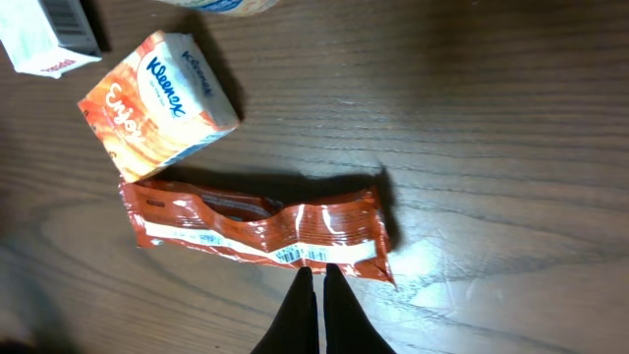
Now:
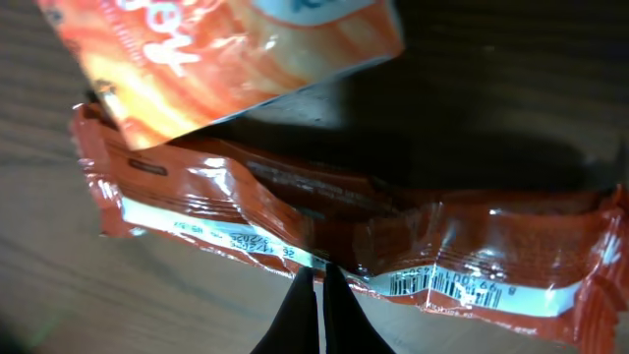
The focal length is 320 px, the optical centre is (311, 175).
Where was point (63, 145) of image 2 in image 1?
[103, 189]
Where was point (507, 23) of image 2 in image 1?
[284, 108]
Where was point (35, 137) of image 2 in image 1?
[89, 186]
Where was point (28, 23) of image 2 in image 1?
[88, 128]
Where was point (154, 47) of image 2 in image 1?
[128, 136]
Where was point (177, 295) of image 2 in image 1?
[167, 284]
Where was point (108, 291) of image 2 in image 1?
[128, 287]
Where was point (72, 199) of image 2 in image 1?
[106, 222]
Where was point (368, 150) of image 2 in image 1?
[245, 176]
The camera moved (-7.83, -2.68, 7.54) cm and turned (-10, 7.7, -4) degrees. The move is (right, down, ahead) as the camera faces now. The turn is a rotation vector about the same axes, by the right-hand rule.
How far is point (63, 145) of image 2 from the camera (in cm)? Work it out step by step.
In image 1: (103, 189)
Lens distortion: small
Corrected for the turn = (103, 189) rotated by (10, -7.7, 4) degrees = (34, 113)
Shift in y = 113 - 145 = -32 px
Pixels from centre = 113 - 175 = -62 px
Depth = (focal length × move down - pixels from centre × move ahead) / shift = (320 × (-2.68) - (-62) × 7.54) / (-32) = (-857.6 - (-467.48)) / (-32) = -390.12 / (-32) = 12.2 cm
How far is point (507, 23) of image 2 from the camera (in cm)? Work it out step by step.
In image 1: (284, 108)
Lens distortion: small
Corrected for the turn = (284, 108) rotated by (10, -7.7, 4) degrees = (244, 41)
Shift in x = 244 - 507 = -263 px
Pixels from centre = 244 - 311 = -67 px
Depth = (focal length × move right - pixels from centre × move ahead) / shift = (320 × (-7.83) - (-67) × 7.54) / (-263) = (-2505.6 - (-505.18)) / (-263) = -2000.42 / (-263) = 7.6 cm
